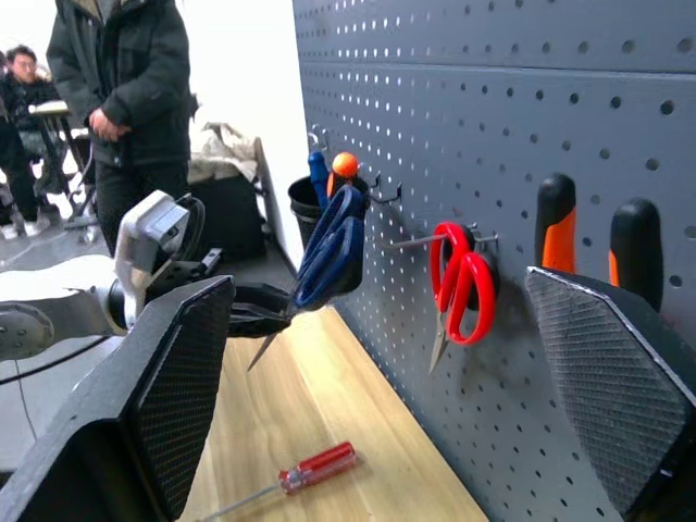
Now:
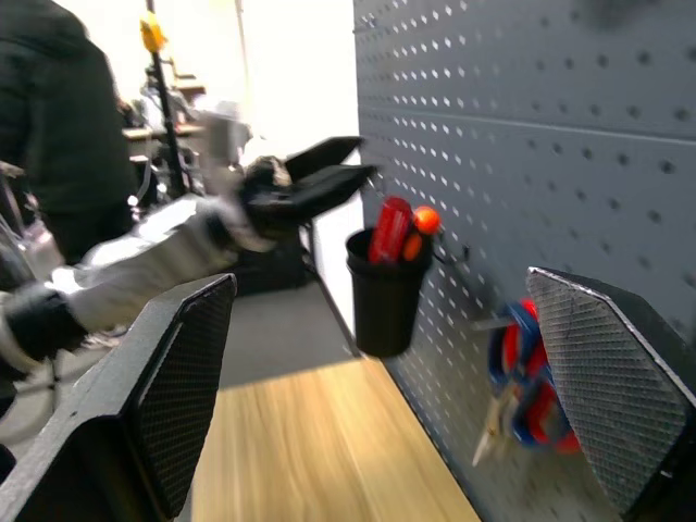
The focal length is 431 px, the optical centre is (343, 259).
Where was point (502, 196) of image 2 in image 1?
[436, 140]
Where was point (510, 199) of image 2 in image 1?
[443, 143]
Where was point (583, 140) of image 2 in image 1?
[506, 80]
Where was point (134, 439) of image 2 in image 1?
on the gripper
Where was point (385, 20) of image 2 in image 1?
out of view
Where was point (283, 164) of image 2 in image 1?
moved
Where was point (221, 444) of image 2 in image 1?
hidden
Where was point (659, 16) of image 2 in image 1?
out of view
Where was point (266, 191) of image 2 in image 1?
moved
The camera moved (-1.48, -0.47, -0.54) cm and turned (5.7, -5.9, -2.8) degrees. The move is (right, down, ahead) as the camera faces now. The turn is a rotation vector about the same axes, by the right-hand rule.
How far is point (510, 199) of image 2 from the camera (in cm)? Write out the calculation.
In image 1: (443, 143)
Lens distortion: small
Corrected for the turn = (443, 143) rotated by (-5.7, 5.9, 2.8) degrees = (493, 191)
Parallax in x = 493 - 510 = -17 px
Pixels from centre = 493 - 343 = 150 px
Depth = (focal length * move right - pixels from centre * move ahead) / parallax = (431 * (-1.48) - 150 * (-0.54)) / (-17) = (-637.88 - (-81)) / (-17) = -556.88 / (-17) = 32.8 cm
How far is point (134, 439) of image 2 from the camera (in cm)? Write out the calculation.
In image 1: it moves with the camera, so can't triangulate
Depth by eye: about 6.0 cm
